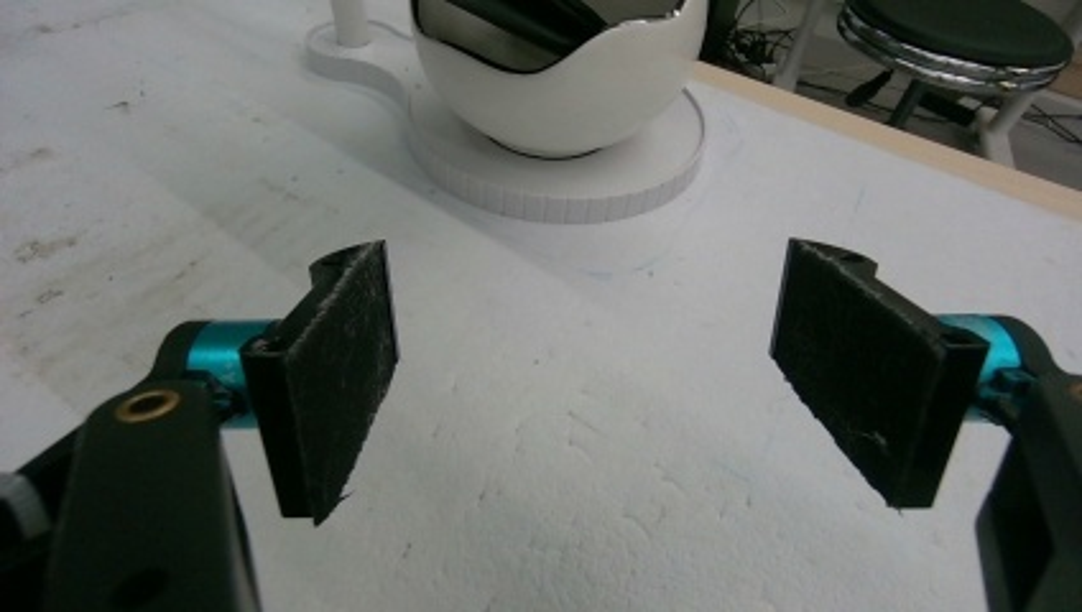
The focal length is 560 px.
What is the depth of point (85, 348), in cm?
19.9
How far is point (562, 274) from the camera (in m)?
0.244
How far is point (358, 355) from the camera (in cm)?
9.6
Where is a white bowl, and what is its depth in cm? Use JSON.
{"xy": [557, 108], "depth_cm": 23.0}
